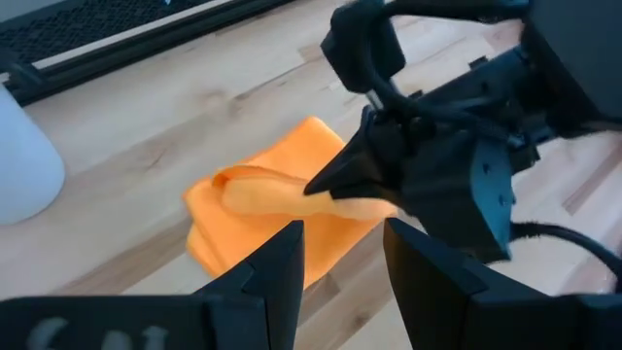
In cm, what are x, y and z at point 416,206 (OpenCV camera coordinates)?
(5.2, 1.4, 16.0)

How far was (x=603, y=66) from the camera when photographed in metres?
0.112

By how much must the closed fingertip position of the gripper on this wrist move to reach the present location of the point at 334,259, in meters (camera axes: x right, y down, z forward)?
(0.013, 0.069, 0.235)

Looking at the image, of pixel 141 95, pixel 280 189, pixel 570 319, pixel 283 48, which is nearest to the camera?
pixel 570 319

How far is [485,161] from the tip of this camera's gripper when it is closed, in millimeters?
89

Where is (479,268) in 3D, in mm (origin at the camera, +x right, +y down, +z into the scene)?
(36, 20, 69)

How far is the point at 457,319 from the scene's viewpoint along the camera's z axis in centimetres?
6.2

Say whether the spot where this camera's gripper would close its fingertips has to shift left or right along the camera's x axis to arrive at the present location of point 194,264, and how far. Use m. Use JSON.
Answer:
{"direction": "left", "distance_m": 0.133}

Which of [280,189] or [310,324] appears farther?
[310,324]

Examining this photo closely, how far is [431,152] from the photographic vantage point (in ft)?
0.560

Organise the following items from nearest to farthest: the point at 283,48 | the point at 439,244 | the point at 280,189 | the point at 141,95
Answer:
the point at 439,244
the point at 280,189
the point at 141,95
the point at 283,48

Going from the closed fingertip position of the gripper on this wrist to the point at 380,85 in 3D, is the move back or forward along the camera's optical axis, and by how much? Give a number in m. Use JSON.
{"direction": "forward", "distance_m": 0.057}

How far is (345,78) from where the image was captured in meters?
0.165

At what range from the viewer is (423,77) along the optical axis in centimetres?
47.3

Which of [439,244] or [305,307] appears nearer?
[439,244]

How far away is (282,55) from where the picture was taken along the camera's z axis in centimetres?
42.5

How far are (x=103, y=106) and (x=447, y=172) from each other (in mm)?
369

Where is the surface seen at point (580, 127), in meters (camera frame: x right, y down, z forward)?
(0.129, -0.024, 0.151)

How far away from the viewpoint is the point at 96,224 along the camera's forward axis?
315 millimetres

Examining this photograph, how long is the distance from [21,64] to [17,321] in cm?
40.6

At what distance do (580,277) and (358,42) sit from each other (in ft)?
1.593

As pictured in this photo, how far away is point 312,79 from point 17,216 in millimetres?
349

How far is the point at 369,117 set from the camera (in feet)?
0.655

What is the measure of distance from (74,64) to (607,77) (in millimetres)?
440

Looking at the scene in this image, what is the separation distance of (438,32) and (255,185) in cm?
41.3

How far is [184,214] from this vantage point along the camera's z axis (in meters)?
0.337

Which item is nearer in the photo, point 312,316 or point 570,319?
point 570,319
